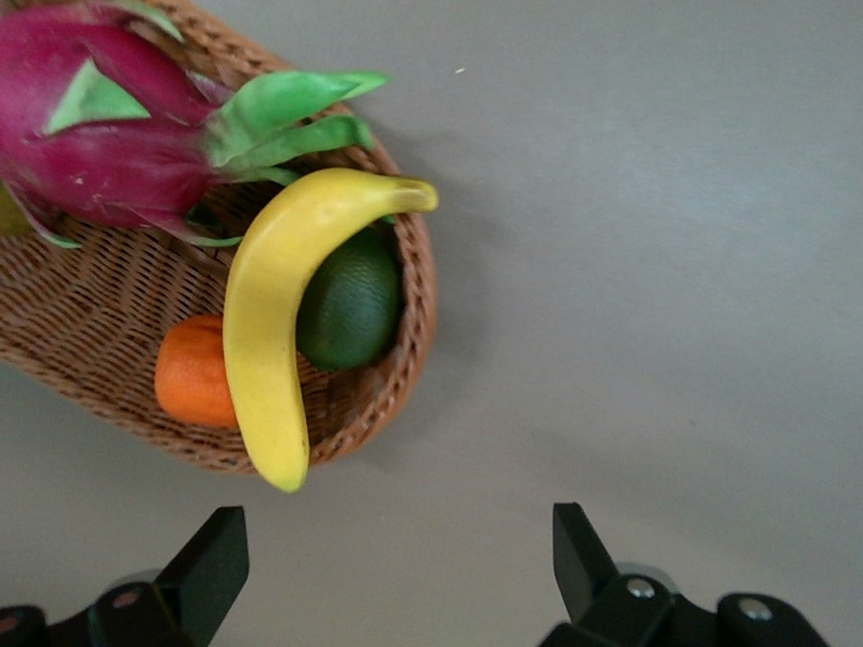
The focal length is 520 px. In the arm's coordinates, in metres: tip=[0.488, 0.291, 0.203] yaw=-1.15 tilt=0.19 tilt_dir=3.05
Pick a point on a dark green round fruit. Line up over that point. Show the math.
Dark green round fruit: at (351, 299)
Where the gripper would land: (443, 328)
Offset right in the image ≈ -0.045 m
Offset up in the image ≈ 0.038 m
Image right, in the arm's axes = (cos(yaw), sin(yaw)) = (cos(-1.15), sin(-1.15)) = (0.408, -0.913)
Image up, in the arm's axes = (-sin(yaw), cos(yaw)) = (0.913, 0.408)
Move = offset right * image right + offset up * image up = -0.045 * (0.408, -0.913) + 0.038 * (0.913, 0.408) = (0.016, 0.057) m
New position = tip + move = (0.488, 0.291) + (0.016, 0.057) = (0.504, 0.348) m
Length of the move = sqrt(0.016^2 + 0.057^2) = 0.059 m
Already lined up (within 0.02 m)? 0.059 >= 0.02, so no
